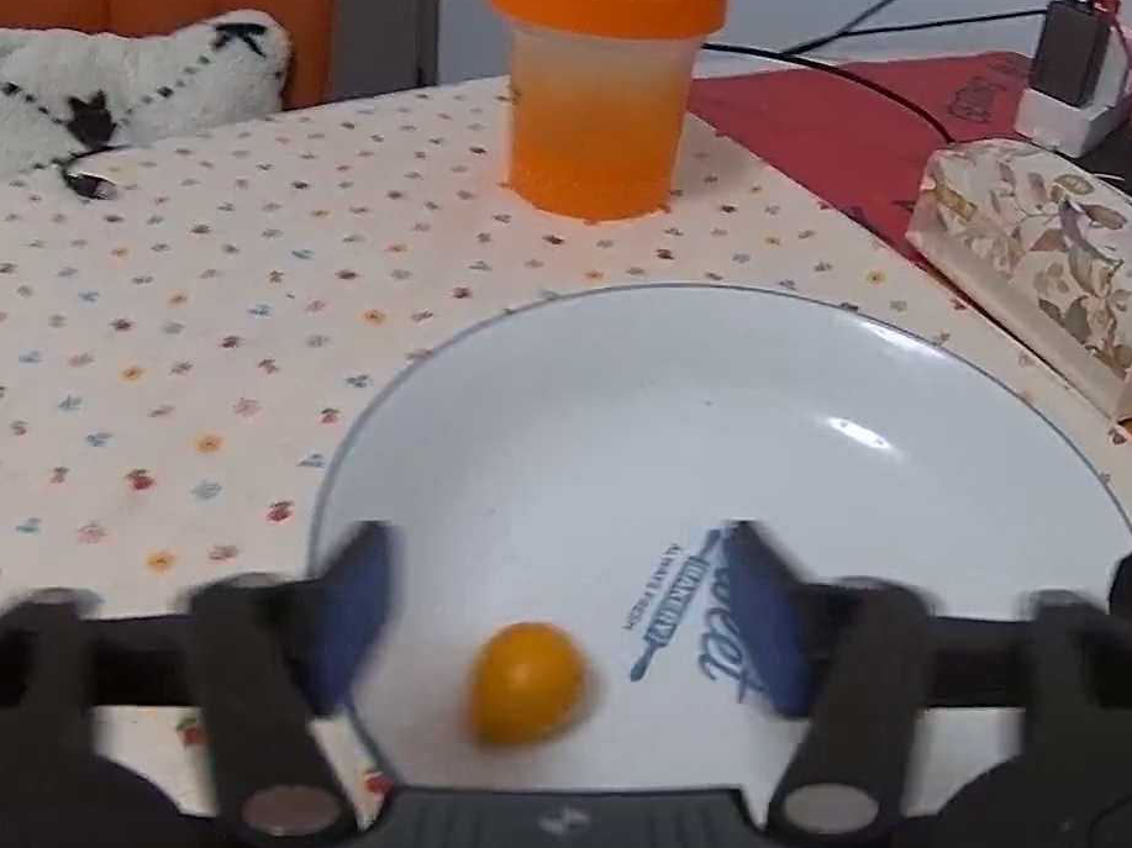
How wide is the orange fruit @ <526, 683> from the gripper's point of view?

~2.4 centimetres

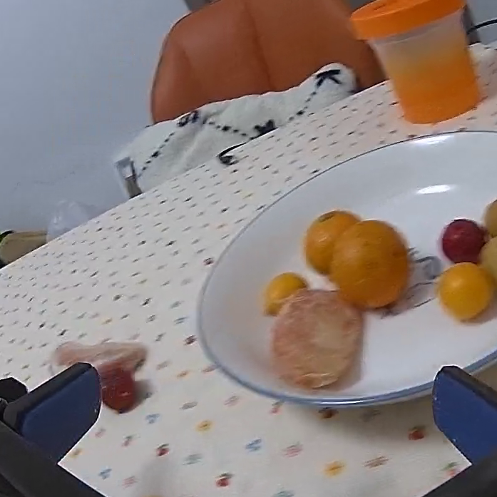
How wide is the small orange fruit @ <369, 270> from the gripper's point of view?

~3.9 centimetres

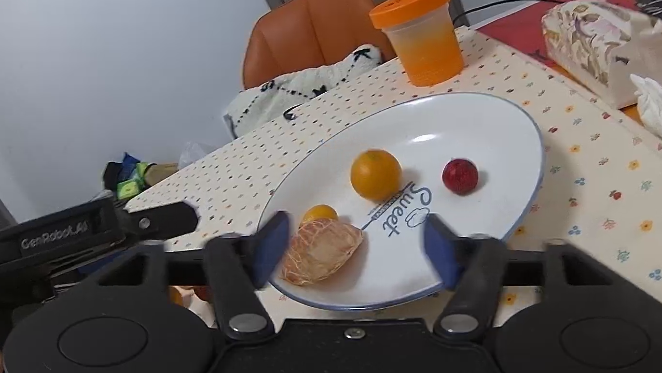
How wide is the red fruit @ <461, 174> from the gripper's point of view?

~2.5 centimetres

